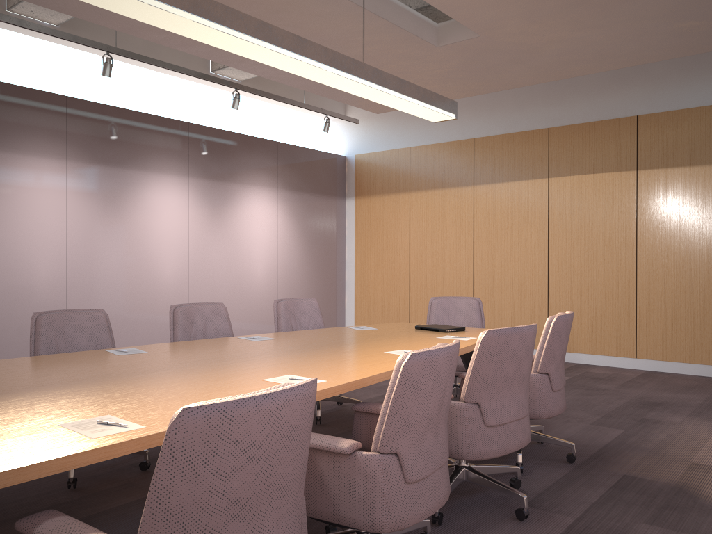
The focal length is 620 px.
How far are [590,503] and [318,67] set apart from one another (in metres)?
2.83

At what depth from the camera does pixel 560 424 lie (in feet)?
15.9

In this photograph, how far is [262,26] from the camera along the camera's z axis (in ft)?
10.7

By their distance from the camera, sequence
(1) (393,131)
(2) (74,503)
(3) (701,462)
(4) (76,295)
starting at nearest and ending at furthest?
(2) (74,503)
(3) (701,462)
(4) (76,295)
(1) (393,131)

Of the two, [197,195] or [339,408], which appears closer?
[339,408]

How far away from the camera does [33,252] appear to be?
6317mm

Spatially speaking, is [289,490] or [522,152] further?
[522,152]

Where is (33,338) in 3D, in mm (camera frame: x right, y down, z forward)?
(-1978, 441, 3776)

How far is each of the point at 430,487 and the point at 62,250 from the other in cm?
555

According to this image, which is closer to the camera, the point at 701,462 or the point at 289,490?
the point at 289,490

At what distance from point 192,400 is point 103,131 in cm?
551

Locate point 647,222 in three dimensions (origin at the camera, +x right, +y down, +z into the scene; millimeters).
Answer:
(3457, -523, 7309)

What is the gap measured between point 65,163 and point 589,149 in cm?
615

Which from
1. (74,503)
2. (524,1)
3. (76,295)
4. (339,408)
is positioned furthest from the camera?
(76,295)

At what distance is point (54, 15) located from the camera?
20.4 ft

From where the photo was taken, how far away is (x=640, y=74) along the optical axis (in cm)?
736

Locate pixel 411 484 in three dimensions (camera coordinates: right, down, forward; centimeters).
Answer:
(20, 77, 220)

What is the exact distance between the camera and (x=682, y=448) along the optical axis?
4.22 meters

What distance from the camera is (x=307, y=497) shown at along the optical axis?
2.26m

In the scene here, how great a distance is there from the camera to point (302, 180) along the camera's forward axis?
9.42 metres

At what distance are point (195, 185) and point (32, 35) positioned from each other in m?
2.38

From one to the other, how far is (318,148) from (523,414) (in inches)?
303

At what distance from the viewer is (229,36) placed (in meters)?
3.10
